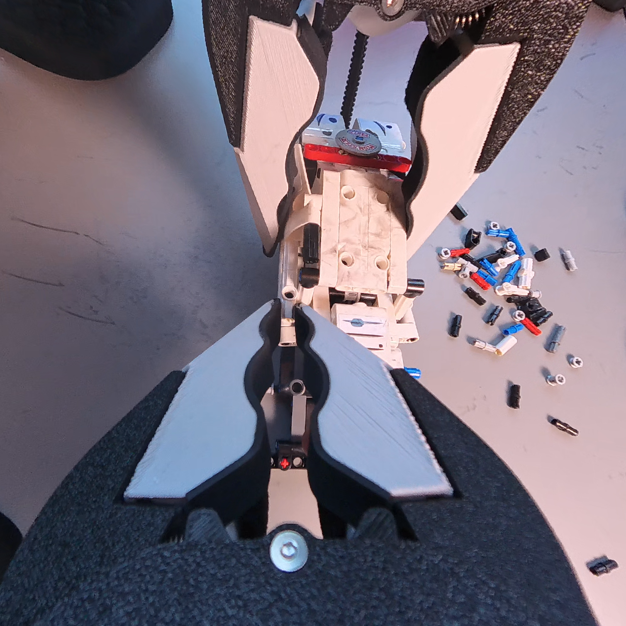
From the lens, point [581, 389] is about 0.248 m away.
From the lens, point [478, 376] is about 0.236 m away.
From the lens, point [277, 515] is about 0.183 m away.
